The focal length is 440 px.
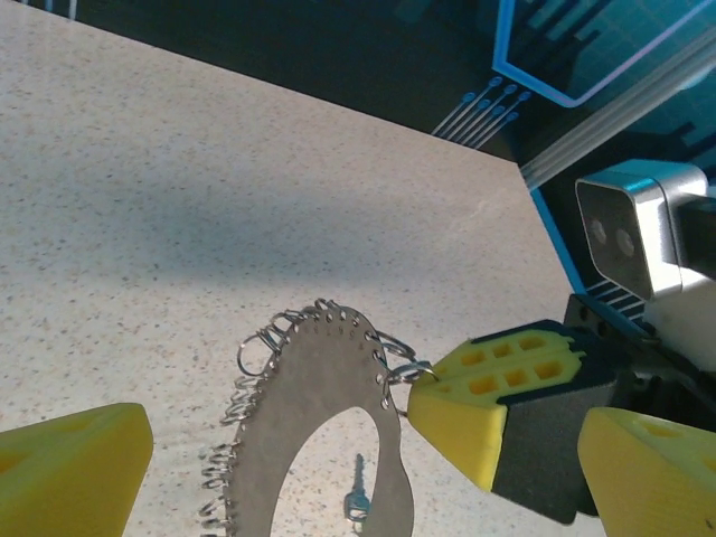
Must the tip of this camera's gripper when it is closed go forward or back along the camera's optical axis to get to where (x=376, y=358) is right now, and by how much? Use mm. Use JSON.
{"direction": "forward", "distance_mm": 84}

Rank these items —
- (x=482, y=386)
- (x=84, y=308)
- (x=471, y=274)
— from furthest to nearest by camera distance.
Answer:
(x=471, y=274) → (x=84, y=308) → (x=482, y=386)

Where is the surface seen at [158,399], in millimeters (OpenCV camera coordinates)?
(-146, 97, 317)

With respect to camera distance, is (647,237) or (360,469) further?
(360,469)

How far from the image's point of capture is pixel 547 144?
32.41 inches

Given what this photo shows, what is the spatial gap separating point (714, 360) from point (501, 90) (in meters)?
0.608

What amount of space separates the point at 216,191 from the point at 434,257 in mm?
288

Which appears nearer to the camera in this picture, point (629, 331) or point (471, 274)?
point (629, 331)

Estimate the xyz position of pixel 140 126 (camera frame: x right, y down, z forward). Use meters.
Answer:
(-0.208, -0.135, 0.413)

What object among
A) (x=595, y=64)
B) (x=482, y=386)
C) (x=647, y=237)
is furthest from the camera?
(x=595, y=64)

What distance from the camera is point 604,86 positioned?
707 mm

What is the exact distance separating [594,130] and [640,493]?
0.842 m

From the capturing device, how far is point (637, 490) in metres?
0.075

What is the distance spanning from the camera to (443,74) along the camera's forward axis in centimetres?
60.7

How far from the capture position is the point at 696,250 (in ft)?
0.430

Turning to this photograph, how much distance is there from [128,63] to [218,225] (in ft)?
0.652

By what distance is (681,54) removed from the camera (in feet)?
2.179

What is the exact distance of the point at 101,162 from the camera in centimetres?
37.5

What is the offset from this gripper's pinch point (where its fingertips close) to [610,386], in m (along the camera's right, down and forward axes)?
(0.079, 0.003, 0.044)

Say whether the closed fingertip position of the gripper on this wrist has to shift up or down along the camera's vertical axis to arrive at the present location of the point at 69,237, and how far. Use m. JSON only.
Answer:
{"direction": "up", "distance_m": 0.057}

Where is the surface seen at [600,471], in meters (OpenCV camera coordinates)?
(0.048, 0.041, 0.086)

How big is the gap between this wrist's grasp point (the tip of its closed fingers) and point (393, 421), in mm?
78

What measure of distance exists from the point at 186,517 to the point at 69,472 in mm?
271

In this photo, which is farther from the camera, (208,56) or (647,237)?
(208,56)

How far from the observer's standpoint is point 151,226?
0.375 meters

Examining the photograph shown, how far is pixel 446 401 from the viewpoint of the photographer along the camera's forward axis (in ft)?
0.505

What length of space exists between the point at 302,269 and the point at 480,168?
453 mm
